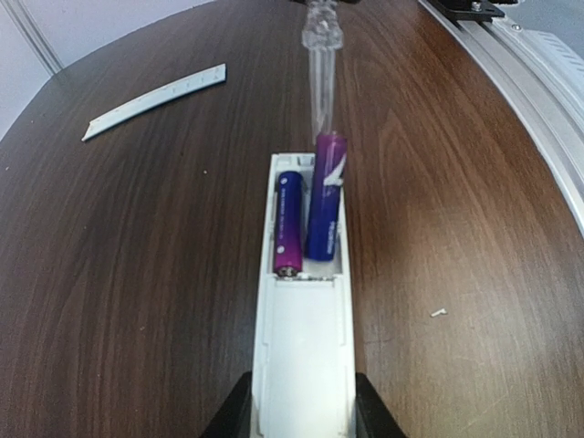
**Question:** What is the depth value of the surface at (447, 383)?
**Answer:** 4 in

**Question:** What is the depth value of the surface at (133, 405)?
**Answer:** 4 in

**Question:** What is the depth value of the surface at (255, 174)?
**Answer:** 6 in

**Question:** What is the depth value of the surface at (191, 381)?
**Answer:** 4 in

